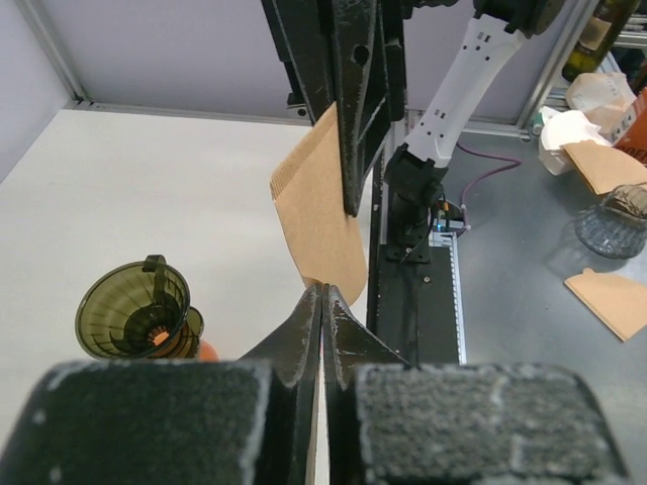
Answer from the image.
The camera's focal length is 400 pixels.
Operator: quick q: the point at <191, 221> farther from cam than the point at <226, 373>? (Y/N)
Robot: Y.
Operator: Could you work out the distance between the point at <191, 221> and the point at <412, 274>, in m? Round it.
Robot: 0.39
Operator: From the point at <454, 253>, how far is the point at <633, 270>, in m? Round it.
Robot: 0.30
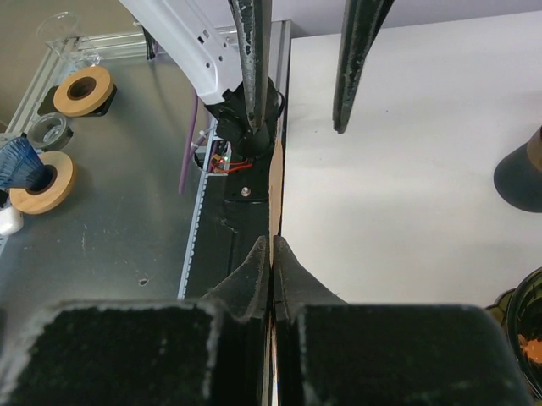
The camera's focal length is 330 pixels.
Operator: quick q: the point at <47, 40> farther from cam than the point at <169, 137>? (Y/N)
Robot: Y.
Operator: Could you work out the distance between the point at <458, 73> and the point at <526, 24>, in m? Round it.
Robot: 0.15
Operator: From the point at <217, 210>, how far is the point at <47, 40>, in m? Round it.
Robot: 0.62
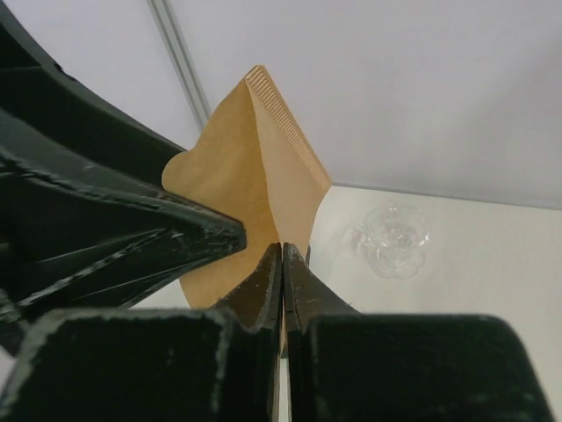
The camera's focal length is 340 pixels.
Operator: quick q: the point at <425, 225> farther from cam than the point at <503, 73>? (Y/N)
Robot: Y.
Operator: Could you work out the distance between the point at <178, 172> and the point at <532, 19>, in m? Round it.
Robot: 0.55
Operator: From the point at <297, 104>, how far is the point at <425, 225>, in m? Round it.
Robot: 0.35
